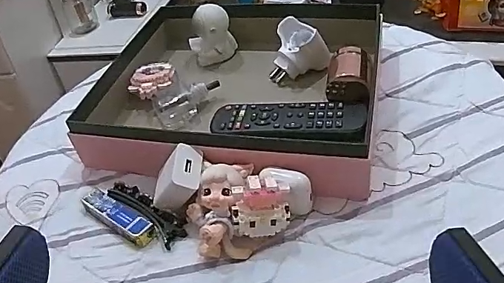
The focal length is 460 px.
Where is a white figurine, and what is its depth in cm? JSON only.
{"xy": [213, 44], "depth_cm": 54.3}
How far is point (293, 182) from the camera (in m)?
0.347
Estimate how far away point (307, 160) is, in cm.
35.6
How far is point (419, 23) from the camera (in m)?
1.154
